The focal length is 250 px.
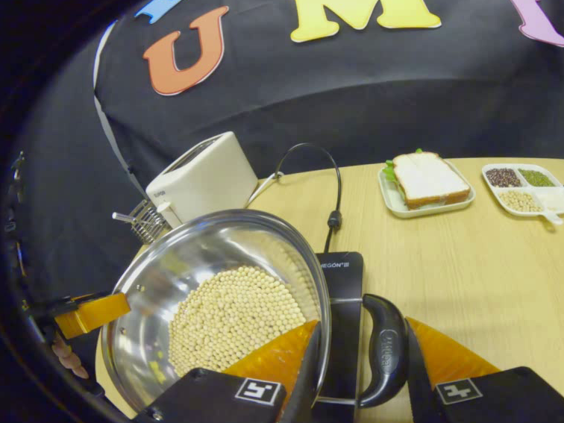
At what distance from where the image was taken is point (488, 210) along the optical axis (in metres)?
0.26

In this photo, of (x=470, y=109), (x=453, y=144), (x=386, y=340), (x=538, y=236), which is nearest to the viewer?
(x=386, y=340)

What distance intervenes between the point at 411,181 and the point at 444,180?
0.05m

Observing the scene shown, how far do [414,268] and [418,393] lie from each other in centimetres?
22.6

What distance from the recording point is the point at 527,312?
0.13 metres

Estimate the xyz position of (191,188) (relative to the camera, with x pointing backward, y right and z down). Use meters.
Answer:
(-0.371, -0.151, -0.043)

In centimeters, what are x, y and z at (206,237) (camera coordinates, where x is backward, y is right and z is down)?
(-26.2, -8.8, 3.1)

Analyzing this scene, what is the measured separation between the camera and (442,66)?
35.5cm

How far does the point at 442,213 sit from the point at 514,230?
118mm

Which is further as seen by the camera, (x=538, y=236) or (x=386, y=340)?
(x=538, y=236)

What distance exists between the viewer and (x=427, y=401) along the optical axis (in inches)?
1.78

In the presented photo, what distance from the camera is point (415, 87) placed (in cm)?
41.4

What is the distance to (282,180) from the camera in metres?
0.55

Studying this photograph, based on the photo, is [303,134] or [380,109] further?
[303,134]

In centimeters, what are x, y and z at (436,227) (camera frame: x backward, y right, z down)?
(-28.1, 21.2, 2.4)

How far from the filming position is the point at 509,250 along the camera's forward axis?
0.647 feet

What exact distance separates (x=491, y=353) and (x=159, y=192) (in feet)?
1.67

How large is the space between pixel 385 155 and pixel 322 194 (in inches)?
9.68

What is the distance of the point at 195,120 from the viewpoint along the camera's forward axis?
61.7 centimetres

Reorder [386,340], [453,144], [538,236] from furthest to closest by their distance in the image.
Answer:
[453,144] → [538,236] → [386,340]

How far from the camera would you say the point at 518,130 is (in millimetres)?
356

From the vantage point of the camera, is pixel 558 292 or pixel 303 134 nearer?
pixel 558 292

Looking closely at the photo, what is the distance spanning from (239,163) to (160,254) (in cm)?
29.7
